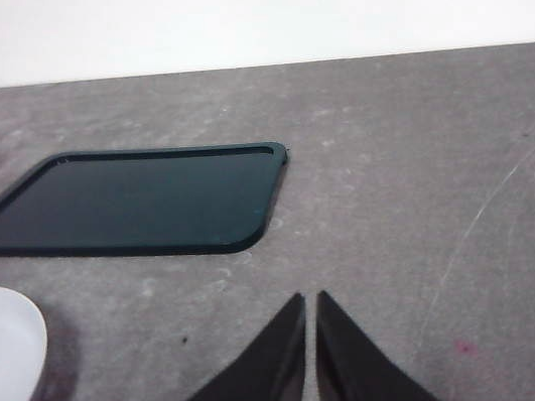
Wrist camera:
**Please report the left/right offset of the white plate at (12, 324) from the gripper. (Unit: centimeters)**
Left by 18.8 cm

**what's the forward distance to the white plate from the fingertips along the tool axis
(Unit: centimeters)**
Around 13.6 cm

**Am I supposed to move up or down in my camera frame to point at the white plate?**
Down

